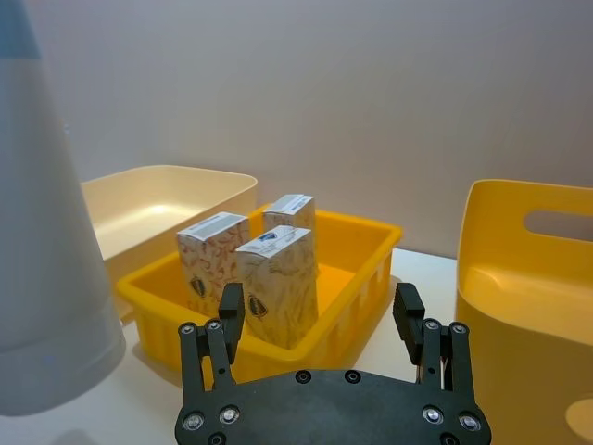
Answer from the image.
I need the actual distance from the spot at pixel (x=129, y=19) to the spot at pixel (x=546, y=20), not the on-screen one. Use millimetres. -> 586 millimetres
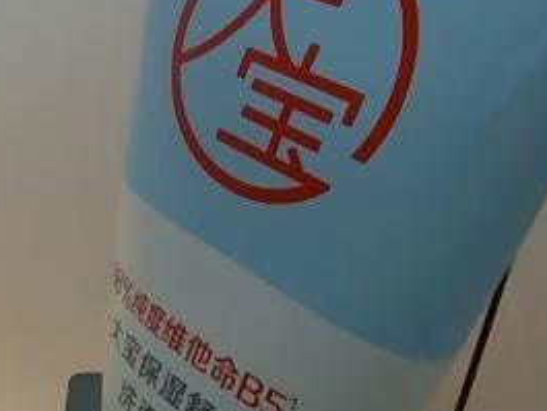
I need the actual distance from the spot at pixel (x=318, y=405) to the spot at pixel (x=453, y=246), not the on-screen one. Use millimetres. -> 27 millimetres
